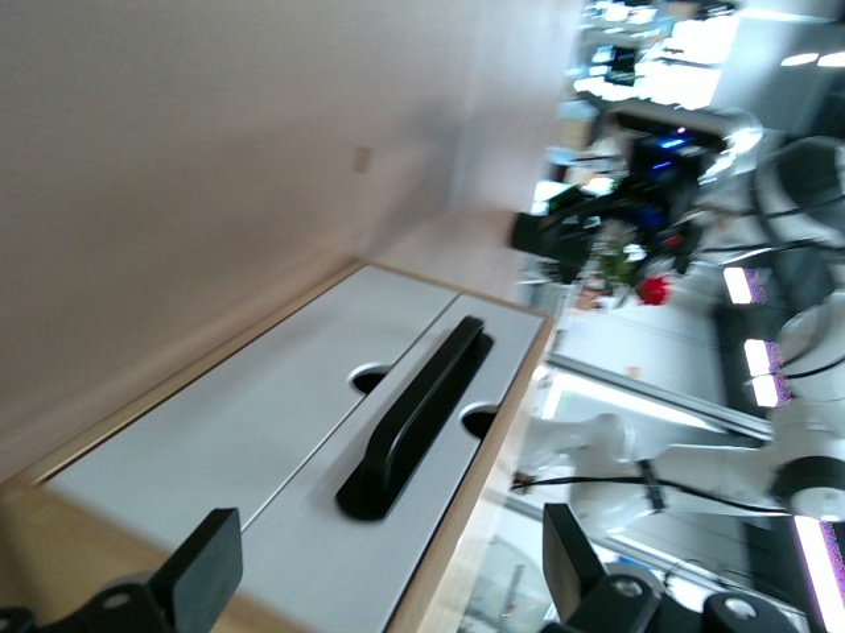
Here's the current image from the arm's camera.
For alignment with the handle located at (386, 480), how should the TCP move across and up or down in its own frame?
left 0.011m, down 0.027m
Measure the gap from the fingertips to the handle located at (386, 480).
0.099m
